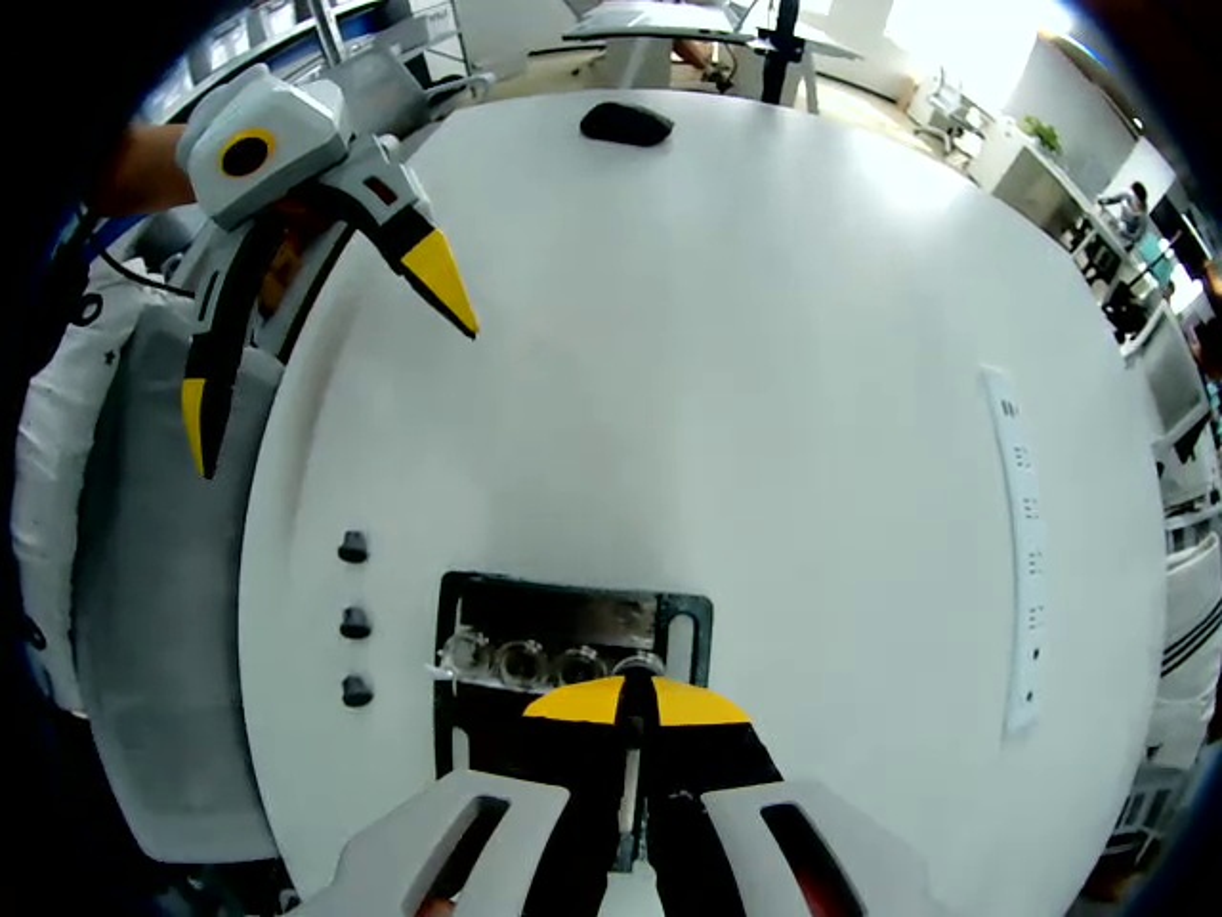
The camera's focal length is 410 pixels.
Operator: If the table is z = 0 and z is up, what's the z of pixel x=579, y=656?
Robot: It's 5.1 cm up.
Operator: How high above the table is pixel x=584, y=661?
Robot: Its height is 5.1 cm.
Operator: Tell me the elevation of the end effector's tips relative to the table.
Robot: I'd estimate 6.3 cm.
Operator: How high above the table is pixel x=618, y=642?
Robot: It's 4.5 cm up.
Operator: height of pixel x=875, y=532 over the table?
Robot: It's 0.0 cm up.
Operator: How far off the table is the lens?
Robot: The camera is at 20.0 cm.
